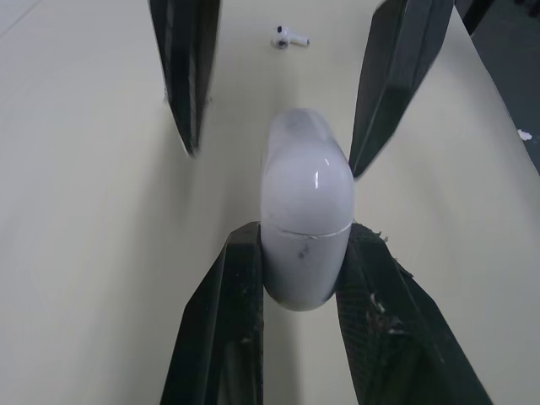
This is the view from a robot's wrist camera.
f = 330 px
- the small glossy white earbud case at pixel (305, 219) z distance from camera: 0.06 m
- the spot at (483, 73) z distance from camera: 0.27 m
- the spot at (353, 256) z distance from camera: 0.07 m
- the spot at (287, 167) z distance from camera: 0.07 m
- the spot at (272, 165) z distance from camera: 0.07 m
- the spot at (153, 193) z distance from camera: 0.18 m
